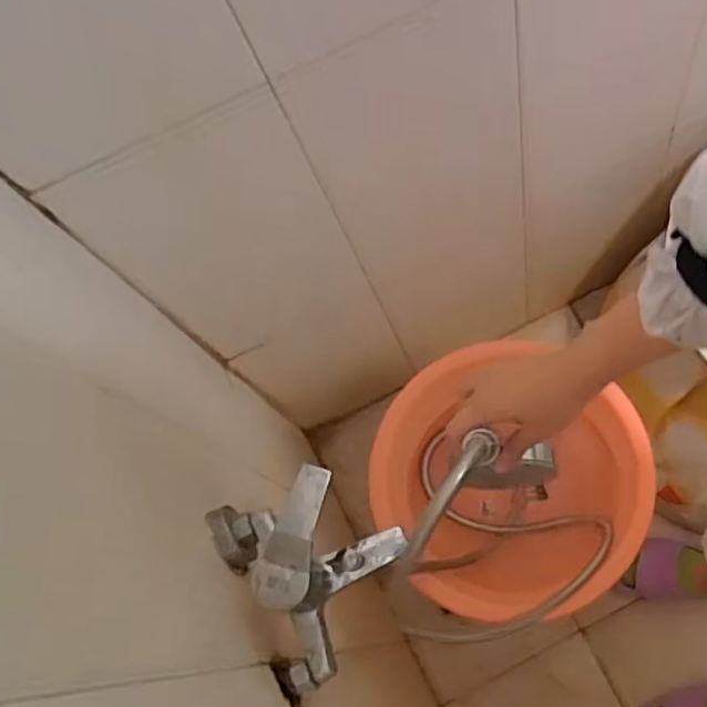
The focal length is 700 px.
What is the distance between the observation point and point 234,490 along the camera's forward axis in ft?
2.525

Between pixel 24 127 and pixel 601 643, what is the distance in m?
1.047

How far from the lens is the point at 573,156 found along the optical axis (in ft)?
3.327

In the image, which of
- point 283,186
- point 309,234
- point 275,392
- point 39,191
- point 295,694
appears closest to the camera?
point 295,694

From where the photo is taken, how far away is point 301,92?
0.724 m

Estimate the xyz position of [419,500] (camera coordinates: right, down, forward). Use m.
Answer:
(0.094, 0.203, 0.931)

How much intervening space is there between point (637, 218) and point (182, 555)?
908 millimetres

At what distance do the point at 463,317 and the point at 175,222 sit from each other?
0.564 meters

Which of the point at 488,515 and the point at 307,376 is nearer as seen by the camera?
the point at 488,515

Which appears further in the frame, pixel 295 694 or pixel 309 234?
pixel 309 234

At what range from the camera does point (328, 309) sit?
106.2cm

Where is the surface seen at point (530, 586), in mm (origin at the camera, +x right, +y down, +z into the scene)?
(236, 312, 867)

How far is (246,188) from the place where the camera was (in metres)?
0.818

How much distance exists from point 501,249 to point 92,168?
2.092ft

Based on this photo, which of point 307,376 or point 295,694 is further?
point 307,376

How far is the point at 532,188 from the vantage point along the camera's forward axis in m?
1.054

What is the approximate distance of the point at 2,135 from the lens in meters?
0.651

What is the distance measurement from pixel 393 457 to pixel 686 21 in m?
0.643

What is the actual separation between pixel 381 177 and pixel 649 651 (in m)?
0.871

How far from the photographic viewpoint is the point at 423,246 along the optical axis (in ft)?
3.503

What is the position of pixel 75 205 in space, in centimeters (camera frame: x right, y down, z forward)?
(-23.7, -12.3, 73.2)

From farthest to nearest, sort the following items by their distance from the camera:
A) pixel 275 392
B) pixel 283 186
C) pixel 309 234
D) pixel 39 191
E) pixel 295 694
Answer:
1. pixel 275 392
2. pixel 309 234
3. pixel 283 186
4. pixel 39 191
5. pixel 295 694

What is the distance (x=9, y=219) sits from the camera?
2.339ft
